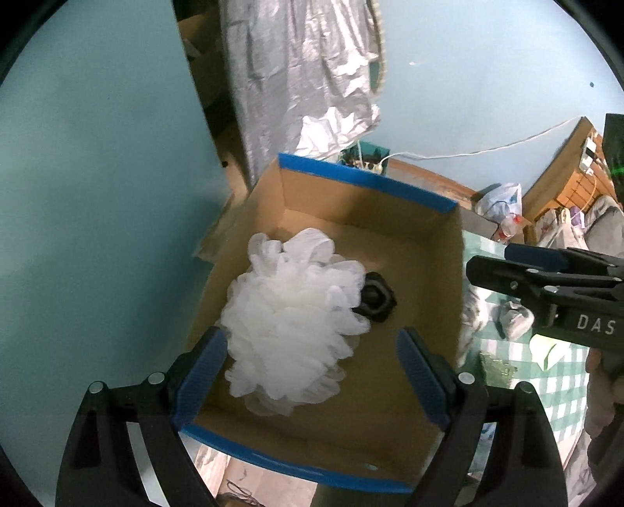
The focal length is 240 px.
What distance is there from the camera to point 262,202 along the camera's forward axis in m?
0.27

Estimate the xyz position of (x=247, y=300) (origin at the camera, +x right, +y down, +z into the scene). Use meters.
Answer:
(-0.050, 0.031, 0.186)

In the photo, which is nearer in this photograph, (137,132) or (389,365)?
(137,132)

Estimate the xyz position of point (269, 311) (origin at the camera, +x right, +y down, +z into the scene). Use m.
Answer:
(-0.032, 0.039, 0.183)

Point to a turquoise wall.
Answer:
(97, 194)

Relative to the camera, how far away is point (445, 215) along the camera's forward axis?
0.25m

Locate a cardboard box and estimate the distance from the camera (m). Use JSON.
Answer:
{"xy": [390, 390], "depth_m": 0.250}

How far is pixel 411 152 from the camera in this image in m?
1.20

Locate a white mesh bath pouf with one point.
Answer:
(288, 316)

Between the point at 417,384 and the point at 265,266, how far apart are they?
0.15m

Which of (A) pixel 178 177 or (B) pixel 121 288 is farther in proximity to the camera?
(A) pixel 178 177

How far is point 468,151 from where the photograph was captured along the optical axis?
3.303 ft

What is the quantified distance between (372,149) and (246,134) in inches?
48.63

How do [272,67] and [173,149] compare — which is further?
[272,67]

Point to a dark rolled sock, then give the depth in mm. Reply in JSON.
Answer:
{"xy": [376, 300], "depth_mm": 232}

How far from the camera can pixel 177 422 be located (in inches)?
2.15

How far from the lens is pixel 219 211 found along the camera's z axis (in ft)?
1.01

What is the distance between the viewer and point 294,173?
0.918 ft

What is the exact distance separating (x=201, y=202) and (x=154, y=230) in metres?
0.08

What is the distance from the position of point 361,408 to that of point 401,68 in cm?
123.9

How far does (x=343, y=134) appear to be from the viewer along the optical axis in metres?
0.44
